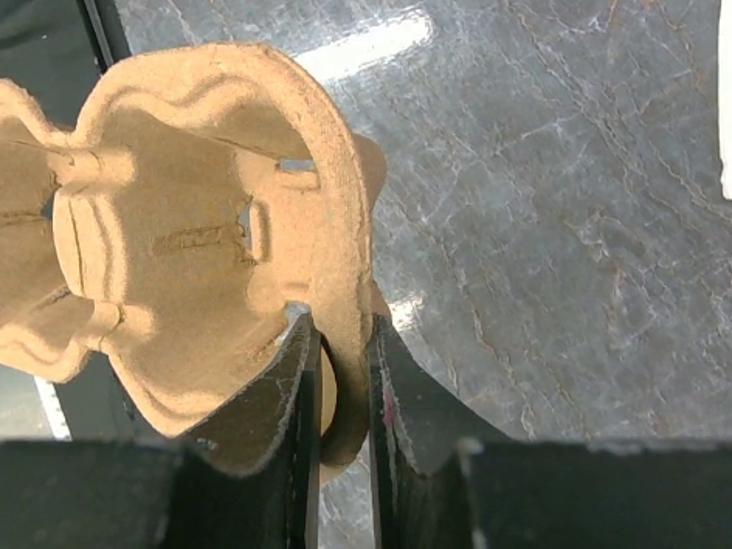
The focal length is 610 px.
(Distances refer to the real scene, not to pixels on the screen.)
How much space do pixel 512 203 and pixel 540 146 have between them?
0.038 m

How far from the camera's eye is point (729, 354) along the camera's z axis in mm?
361

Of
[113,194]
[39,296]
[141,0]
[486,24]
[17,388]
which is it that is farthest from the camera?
[17,388]

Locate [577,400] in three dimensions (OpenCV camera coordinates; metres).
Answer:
(0.131, 0.078, 0.381)

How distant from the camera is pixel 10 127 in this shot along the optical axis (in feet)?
0.642

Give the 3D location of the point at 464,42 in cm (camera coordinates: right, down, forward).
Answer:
(5.9, -14.0, 35.9)

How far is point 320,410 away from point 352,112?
0.286m

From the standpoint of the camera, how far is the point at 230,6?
14.97 inches

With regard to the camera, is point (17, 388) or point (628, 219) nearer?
point (628, 219)

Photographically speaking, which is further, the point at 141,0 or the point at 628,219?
the point at 141,0

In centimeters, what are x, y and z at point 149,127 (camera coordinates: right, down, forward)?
(-5.9, -4.0, 16.3)

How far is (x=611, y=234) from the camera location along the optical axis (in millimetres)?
362

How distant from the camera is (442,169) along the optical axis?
37.3cm

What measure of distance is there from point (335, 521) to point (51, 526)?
16.55 inches

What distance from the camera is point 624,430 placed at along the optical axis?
0.379 meters

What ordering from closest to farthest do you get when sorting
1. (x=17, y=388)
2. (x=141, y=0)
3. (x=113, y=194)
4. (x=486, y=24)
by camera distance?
(x=113, y=194) → (x=486, y=24) → (x=141, y=0) → (x=17, y=388)

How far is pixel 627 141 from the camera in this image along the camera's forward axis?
352 millimetres

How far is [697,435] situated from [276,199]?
319mm

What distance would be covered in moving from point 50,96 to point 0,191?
0.207 m

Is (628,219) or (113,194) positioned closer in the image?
(113,194)

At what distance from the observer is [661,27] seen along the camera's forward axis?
340 millimetres

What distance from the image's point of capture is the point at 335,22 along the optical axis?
0.371 m

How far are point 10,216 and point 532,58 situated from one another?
28.8 centimetres
